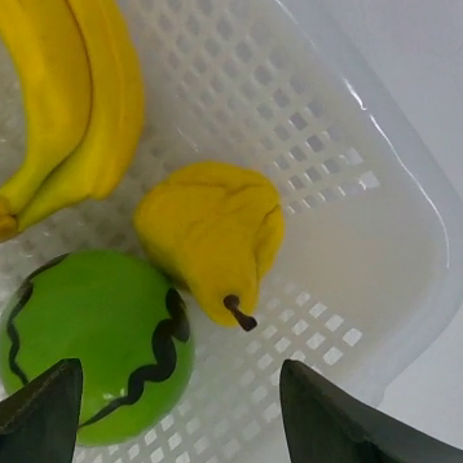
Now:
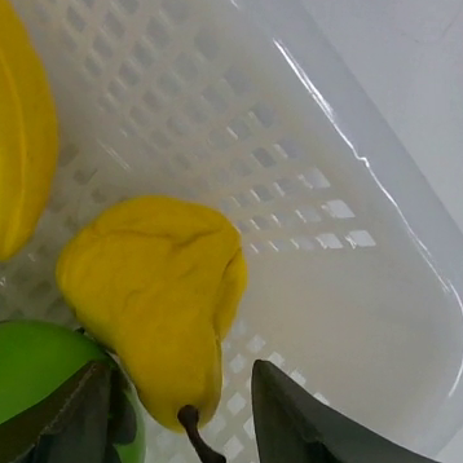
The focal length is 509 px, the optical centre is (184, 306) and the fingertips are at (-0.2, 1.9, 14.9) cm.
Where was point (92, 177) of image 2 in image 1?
[165, 152]
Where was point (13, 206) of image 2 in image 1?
[110, 155]
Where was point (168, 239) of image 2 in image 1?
[223, 188]
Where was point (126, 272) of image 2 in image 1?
[189, 210]
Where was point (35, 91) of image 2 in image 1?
[132, 73]
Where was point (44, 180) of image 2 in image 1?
[132, 142]
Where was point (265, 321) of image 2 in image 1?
[297, 268]
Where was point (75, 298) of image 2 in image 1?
[148, 232]
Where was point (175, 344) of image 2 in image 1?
[224, 256]
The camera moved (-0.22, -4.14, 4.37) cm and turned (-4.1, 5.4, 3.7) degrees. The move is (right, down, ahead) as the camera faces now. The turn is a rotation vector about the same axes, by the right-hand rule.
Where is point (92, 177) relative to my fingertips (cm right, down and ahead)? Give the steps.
In image 1: (165, 152)
Lens distortion: small
Without the rotation = (165, 152) rotated by (4.1, -5.4, -3.7) degrees = (104, 113)
Parallax in y = 113 − 177 = -64 px
Pixels from centre = 113 − 306 = -193 px
Depth = (focal length × move down − pixels from centre × move ahead) ÷ parallax = (509 × (-4.14) − (-193) × 4.37) ÷ (-64) = (-2107.26 − (-843.41)) ÷ (-64) = -1263.85 ÷ (-64) = 19.7 cm
Right of the camera = (x − centre x) × depth ÷ focal length = (92 − 184) × 19.7 ÷ 509 = -3.6 cm
Down from the camera = (y − centre y) × depth ÷ focal length = (177 − 306) × 19.7 ÷ 509 = -5.0 cm
From the fingertips = (right, down, depth) − fingertips = (-3.6, -5.0, 19.7) − (-0.2, 1.9, 14.9) = (-3.4, -6.9, 4.8) cm
Would the fingertips close on that exact spot? no
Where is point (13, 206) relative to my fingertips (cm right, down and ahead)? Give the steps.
In image 1: (110, 155)
Lens distortion: small
Without the rotation = (110, 155) rotated by (4.1, -5.4, -3.7) degrees = (46, 118)
Parallax in y = 118 − 206 = -88 px
Pixels from centre = 118 − 306 = -188 px
Depth = (focal length × move down − pixels from centre × move ahead) ÷ parallax = (509 × (-4.14) − (-188) × 4.37) ÷ (-88) = (-2107.26 − (-821.56)) ÷ (-88) = -1285.7 ÷ (-88) = 14.6 cm
Right of the camera = (x − centre x) × depth ÷ focal length = (13 − 184) × 14.6 ÷ 509 = -4.9 cm
Down from the camera = (y − centre y) × depth ÷ focal length = (206 − 306) × 14.6 ÷ 509 = -2.9 cm
From the fingertips = (right, down, depth) − fingertips = (-4.9, -2.9, 14.6) − (-0.2, 1.9, 14.9) = (-4.7, -4.8, -0.3) cm
Would the fingertips close on that exact spot? no
